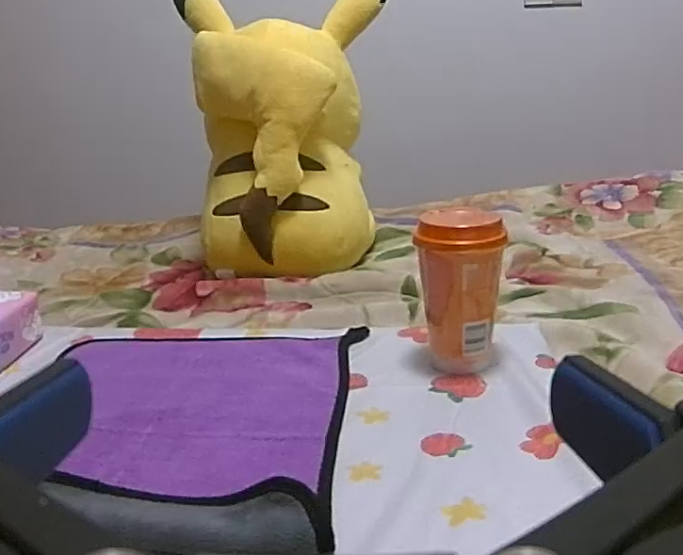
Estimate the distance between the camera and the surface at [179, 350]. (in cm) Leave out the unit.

60.0

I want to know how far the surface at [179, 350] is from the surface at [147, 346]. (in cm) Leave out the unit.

3.3

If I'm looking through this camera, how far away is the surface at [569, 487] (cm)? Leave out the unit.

37.5

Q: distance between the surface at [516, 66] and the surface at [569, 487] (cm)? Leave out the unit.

152.8

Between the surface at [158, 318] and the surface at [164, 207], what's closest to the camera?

surface at [158, 318]

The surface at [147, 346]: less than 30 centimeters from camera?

no

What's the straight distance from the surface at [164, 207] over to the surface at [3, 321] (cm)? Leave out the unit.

130.1

